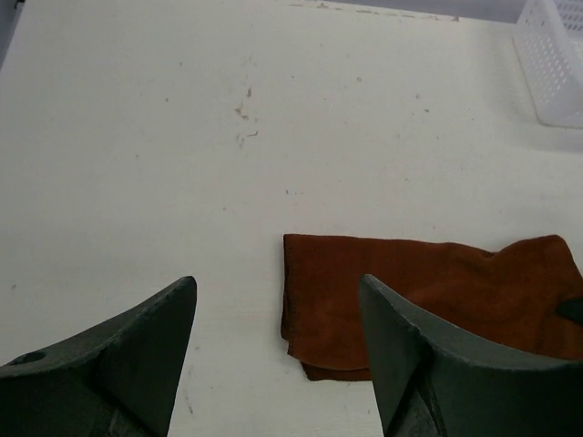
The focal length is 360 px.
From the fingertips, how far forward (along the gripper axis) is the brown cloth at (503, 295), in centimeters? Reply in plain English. The brown cloth at (503, 295) lies ahead of the gripper tips, along the gripper axis, by 12.2 centimeters.
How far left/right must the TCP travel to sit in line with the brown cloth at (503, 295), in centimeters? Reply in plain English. The left-right offset of the brown cloth at (503, 295) with respect to the end effector is 24.4 centimeters right.
